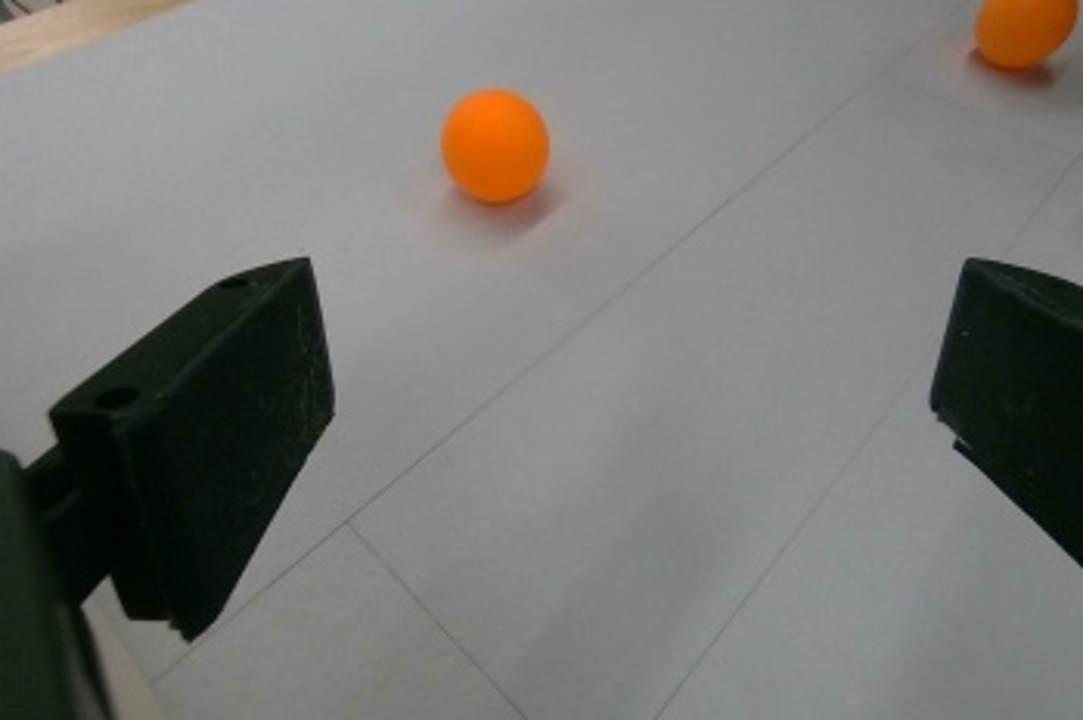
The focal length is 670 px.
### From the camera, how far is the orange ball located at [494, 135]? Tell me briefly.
About 23.3 centimeters from the camera.

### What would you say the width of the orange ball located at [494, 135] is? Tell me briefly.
Just about 3.8 centimeters.

